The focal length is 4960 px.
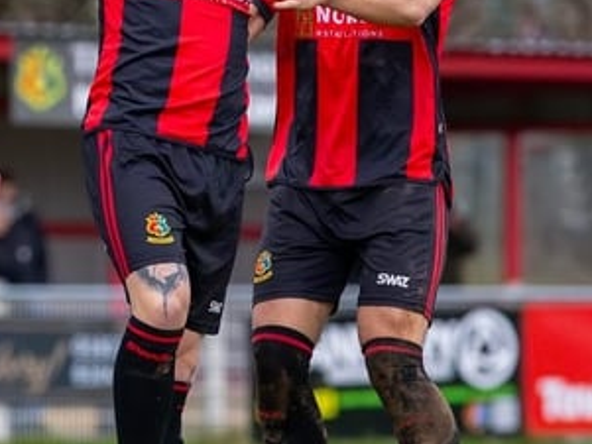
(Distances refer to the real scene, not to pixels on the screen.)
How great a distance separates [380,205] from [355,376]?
22.1 metres

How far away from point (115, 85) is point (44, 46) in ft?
89.6

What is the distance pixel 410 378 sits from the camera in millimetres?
14312

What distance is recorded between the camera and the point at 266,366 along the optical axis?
14.8m

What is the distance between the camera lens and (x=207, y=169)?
1433 cm

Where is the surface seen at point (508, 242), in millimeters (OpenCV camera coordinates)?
(2030, 197, 47458)

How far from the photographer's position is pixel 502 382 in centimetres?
3765

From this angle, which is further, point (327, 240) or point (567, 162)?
point (567, 162)

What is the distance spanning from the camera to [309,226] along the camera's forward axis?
1475cm

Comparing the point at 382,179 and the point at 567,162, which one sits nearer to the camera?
the point at 382,179

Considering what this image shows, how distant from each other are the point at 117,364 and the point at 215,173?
623 mm

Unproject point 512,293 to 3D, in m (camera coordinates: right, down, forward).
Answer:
(1.65, 0.55, 37.83)

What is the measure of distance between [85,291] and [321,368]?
1.93 metres

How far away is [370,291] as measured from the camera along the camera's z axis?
14.4 metres

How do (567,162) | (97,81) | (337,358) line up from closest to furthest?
(97,81)
(337,358)
(567,162)

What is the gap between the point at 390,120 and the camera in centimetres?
1458

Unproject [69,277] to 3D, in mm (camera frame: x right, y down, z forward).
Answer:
(-2263, 561, 49601)

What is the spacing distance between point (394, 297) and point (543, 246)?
4507 cm

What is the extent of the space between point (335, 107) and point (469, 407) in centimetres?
2293

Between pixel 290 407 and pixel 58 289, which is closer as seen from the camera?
pixel 290 407

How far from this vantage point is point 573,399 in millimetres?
37908

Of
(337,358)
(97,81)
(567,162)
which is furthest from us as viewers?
(567,162)

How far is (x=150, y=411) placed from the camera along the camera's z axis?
1419cm
